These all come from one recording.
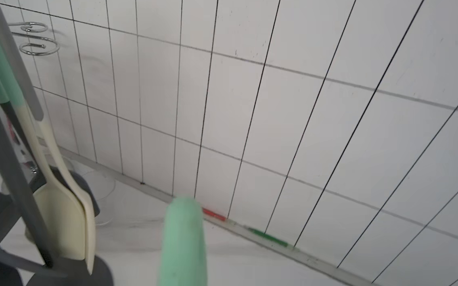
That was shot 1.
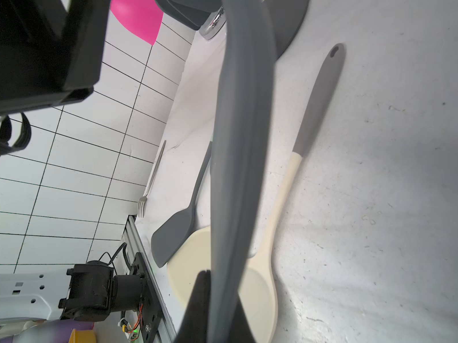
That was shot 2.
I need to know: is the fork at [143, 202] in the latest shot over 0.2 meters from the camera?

Yes

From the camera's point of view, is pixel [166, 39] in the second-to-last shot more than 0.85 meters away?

No

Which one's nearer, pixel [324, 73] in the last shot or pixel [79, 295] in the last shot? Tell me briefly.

Should be pixel [324, 73] in the last shot.

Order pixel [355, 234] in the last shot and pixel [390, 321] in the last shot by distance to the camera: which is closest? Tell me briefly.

Pixel [390, 321] in the last shot is the nearer one.

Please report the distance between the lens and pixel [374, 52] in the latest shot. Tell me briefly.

Close to 0.185 meters.

